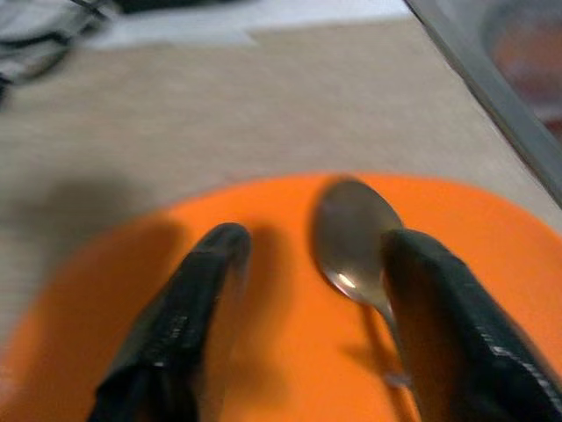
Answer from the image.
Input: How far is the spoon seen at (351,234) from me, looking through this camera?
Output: Roughly 17.0 cm.
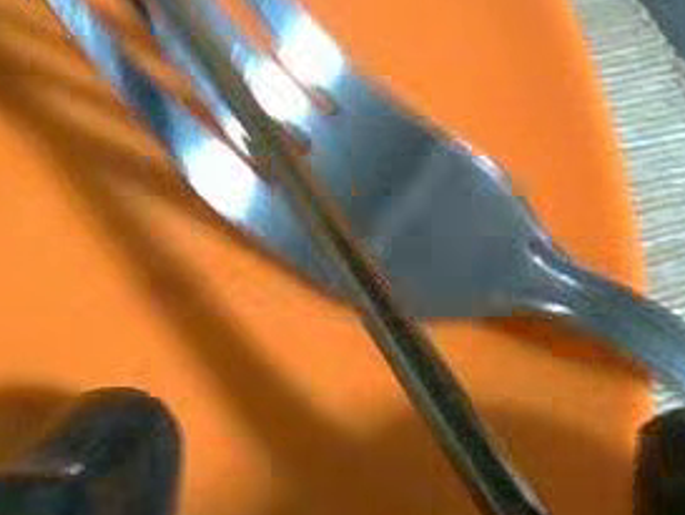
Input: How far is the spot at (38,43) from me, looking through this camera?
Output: Roughly 13.5 cm.
